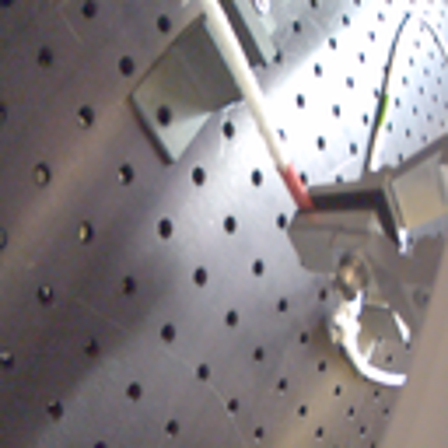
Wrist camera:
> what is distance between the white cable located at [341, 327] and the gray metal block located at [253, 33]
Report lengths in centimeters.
around 14.0 cm
